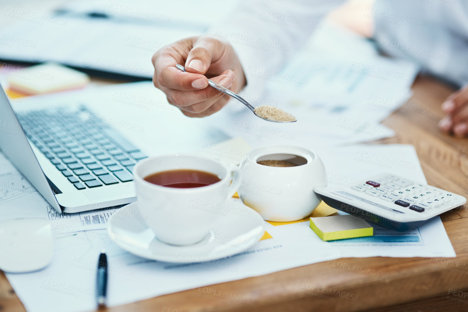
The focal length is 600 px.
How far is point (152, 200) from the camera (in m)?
0.514
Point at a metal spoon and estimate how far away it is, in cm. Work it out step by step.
Pixel: (233, 96)
Edge pixels: (176, 65), (293, 122)
Apparent span = √((293 - 176)² + (122 - 65)²) = 130 px
Real span ≈ 14.6 cm
Depth = focal length × real span / apparent span = 600 × 14.6 / 130 = 67.4 cm
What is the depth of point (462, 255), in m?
0.550
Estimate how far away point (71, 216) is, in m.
0.604
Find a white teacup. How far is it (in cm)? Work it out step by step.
Pixel: (183, 202)
Edge pixels: (140, 210), (240, 181)
Apparent span = √((240 - 140)² + (210 - 181)²) = 104 px
Real span ≈ 9.1 cm
Depth = focal length × real span / apparent span = 600 × 9.1 / 104 = 52.5 cm
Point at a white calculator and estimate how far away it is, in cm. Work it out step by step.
Pixel: (391, 201)
Edge pixels: (314, 190), (464, 203)
Apparent span = √((464 - 314)² + (203 - 190)²) = 151 px
Real span ≈ 14.8 cm
Depth = focal length × real span / apparent span = 600 × 14.8 / 151 = 58.8 cm
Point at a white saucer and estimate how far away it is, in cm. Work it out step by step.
Pixel: (208, 249)
Edge pixels: (111, 236), (264, 232)
Apparent span = √((264 - 111)² + (236 - 232)²) = 153 px
Real span ≈ 13.9 cm
Depth = focal length × real span / apparent span = 600 × 13.9 / 153 = 54.5 cm
